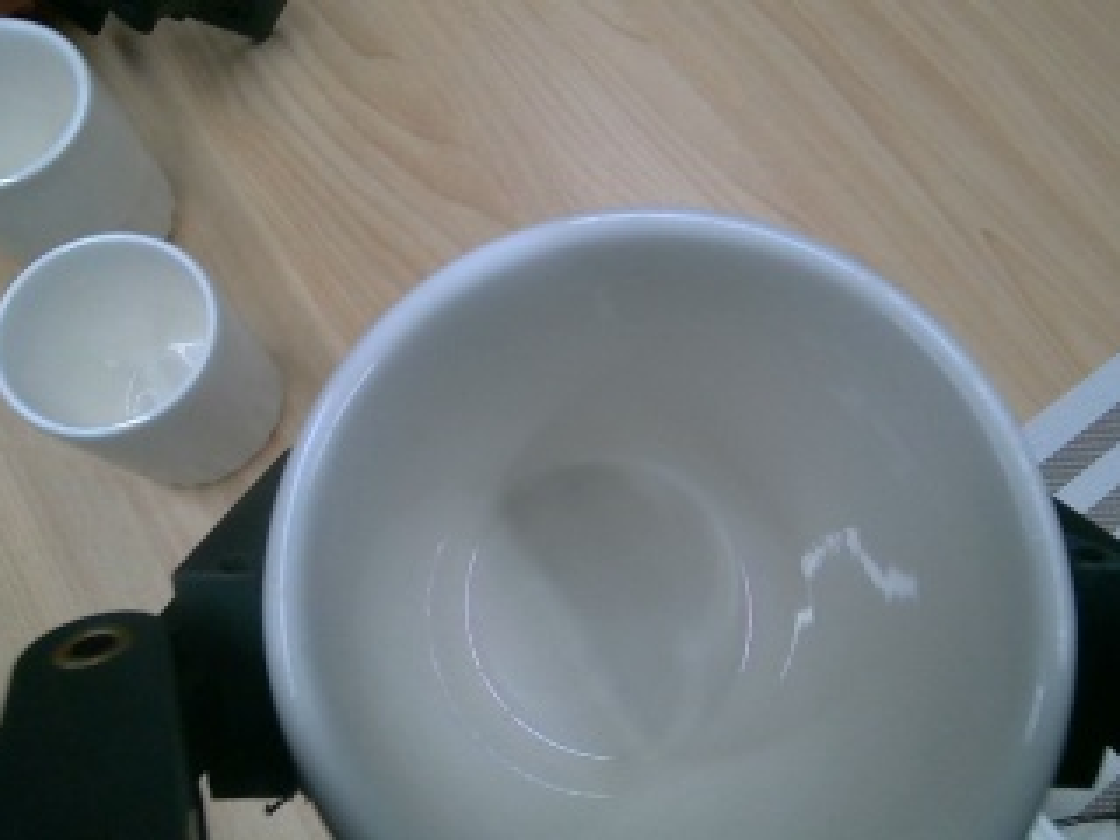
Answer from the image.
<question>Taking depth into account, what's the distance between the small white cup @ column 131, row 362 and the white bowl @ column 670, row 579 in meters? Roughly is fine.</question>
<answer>0.23 metres</answer>
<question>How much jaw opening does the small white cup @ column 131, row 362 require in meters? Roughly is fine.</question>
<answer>0.06 metres</answer>
